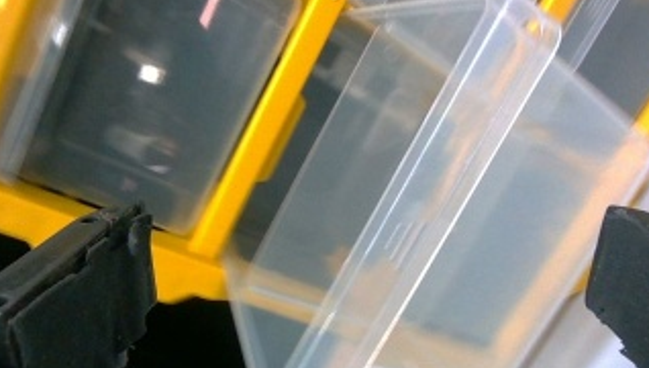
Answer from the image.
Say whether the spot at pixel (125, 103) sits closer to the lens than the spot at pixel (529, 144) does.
yes
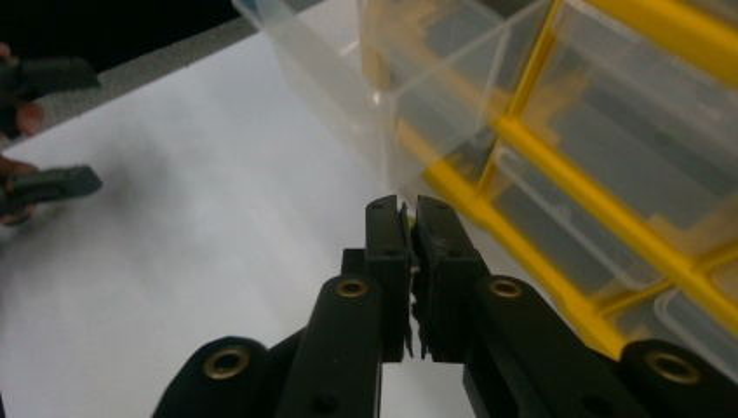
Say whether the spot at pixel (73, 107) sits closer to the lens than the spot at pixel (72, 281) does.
no
